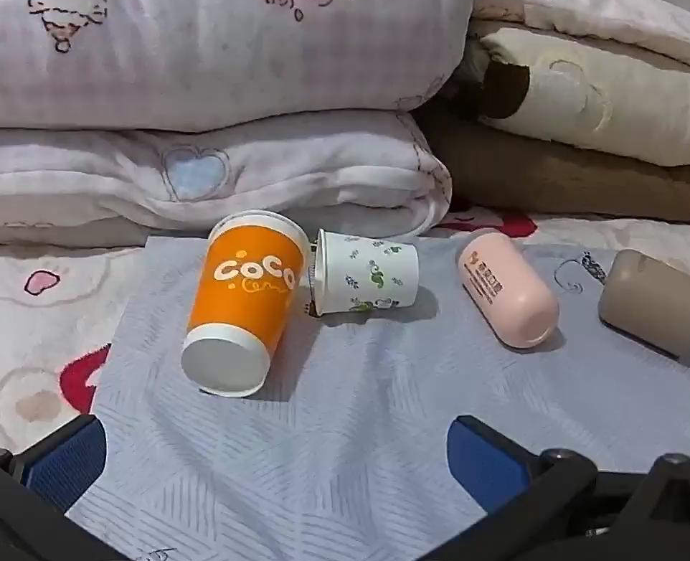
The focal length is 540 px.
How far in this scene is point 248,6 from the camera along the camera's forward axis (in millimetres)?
430

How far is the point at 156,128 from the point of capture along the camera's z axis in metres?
0.506

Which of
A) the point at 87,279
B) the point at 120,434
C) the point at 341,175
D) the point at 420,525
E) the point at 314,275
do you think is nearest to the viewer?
the point at 420,525

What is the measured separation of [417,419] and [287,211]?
0.273 m

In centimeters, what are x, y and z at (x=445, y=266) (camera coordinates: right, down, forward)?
(10.3, -1.5, 54.2)

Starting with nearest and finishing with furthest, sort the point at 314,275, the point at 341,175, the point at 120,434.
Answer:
the point at 120,434 → the point at 314,275 → the point at 341,175

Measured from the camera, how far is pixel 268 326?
35.9cm

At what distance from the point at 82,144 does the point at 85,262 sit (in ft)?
0.399

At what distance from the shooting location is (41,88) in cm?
41.5

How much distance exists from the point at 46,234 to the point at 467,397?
44.6 centimetres

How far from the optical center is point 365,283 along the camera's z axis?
1.398ft

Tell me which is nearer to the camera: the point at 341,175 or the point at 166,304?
the point at 166,304

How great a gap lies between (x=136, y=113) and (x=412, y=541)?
43.8cm

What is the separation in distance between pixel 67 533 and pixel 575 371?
17.12 inches

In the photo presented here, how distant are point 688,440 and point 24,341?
0.564 m

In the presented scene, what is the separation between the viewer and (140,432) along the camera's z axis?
0.322 m

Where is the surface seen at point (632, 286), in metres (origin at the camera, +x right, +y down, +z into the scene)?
(0.270, 0.004, 0.448)

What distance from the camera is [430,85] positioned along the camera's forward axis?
54.3 centimetres

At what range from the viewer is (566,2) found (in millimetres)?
602

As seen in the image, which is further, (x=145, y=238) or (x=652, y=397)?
(x=145, y=238)

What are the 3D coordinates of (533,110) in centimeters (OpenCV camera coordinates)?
(24.7, -21.6, 63.5)

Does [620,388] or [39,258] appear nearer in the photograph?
[620,388]

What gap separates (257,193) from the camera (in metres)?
0.520
